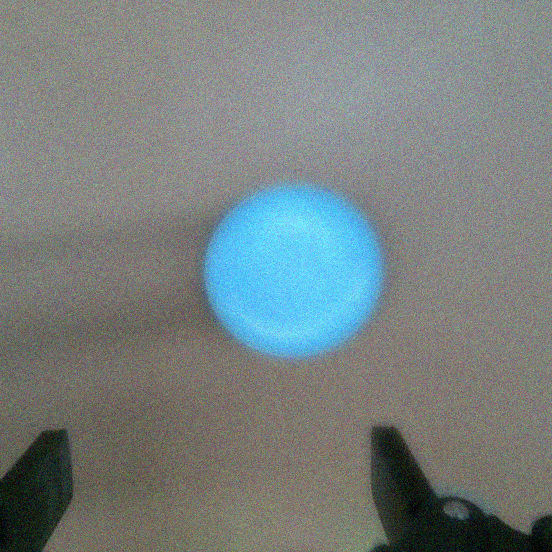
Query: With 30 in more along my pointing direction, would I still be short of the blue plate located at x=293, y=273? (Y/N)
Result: N
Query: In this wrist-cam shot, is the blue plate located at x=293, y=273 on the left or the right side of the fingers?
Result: right
